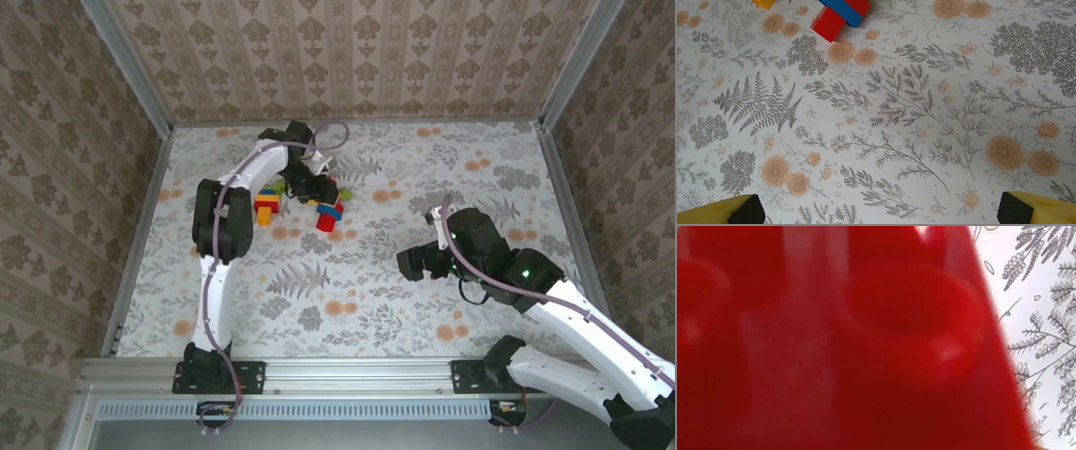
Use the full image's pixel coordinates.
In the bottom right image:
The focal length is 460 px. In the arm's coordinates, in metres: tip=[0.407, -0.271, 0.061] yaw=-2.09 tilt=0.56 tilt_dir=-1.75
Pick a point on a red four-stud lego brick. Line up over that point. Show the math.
Red four-stud lego brick: pixel (793, 392)
Spot straight below the gripper: (764, 362)
Error right in the image ~ -0.024 m (measured in the arm's xy plane; from this camera angle, the point appears right of the landing spot)
Error up in the image ~ 0.034 m (measured in the arm's xy plane; from this camera angle, the point appears below the landing spot)
Image right, in the arm's axes = (cos(yaw), sin(yaw)) = (cos(-2.09), sin(-2.09)) = (-0.496, -0.868)
Image up, in the arm's axes = (-sin(yaw), cos(yaw)) = (0.868, -0.496)
Move = error right * image right + error up * image up = -0.024 * (-0.496, -0.868) + 0.034 * (0.868, -0.496) = (0.041, 0.004) m
New position = tip + move = (0.407, -0.271) + (0.041, 0.004) = (0.448, -0.267) m
Distance to move = sqrt(0.041**2 + 0.004**2) = 0.041 m
Already lined up (within 0.02 m)? 0.041 >= 0.02, so no
